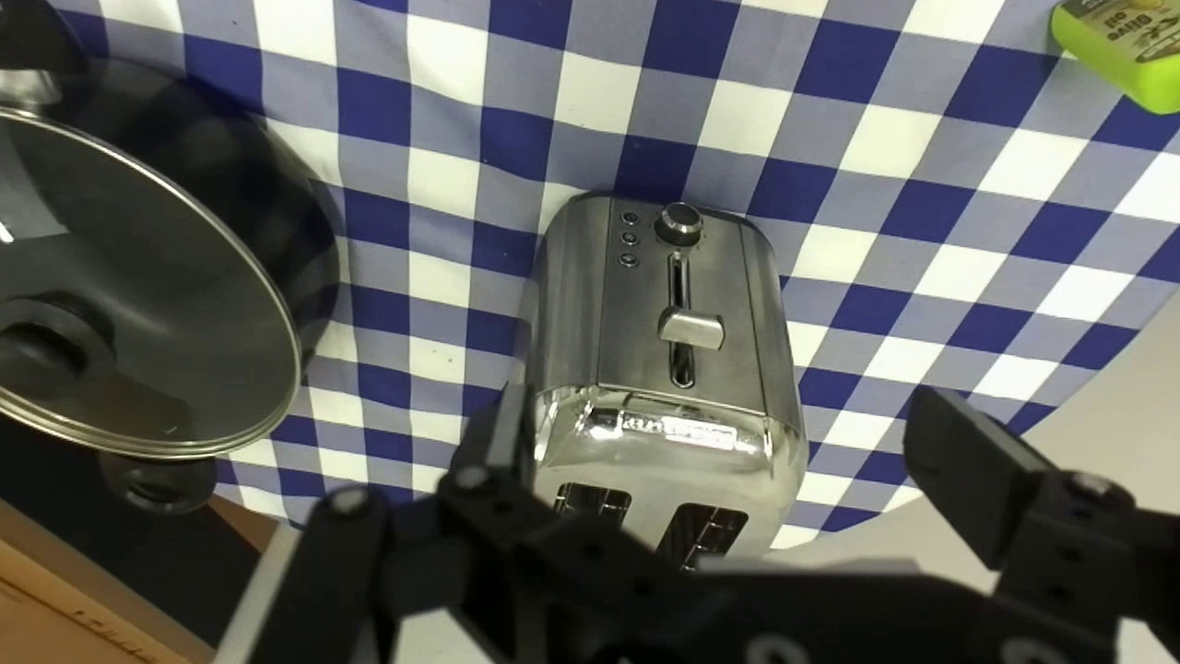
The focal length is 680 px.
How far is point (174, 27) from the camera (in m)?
0.38
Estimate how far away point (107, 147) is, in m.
0.32
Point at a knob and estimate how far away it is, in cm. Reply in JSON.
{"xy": [678, 224], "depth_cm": 38.0}
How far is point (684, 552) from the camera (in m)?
0.35
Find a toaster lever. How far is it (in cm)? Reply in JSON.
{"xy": [694, 328], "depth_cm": 30.9}
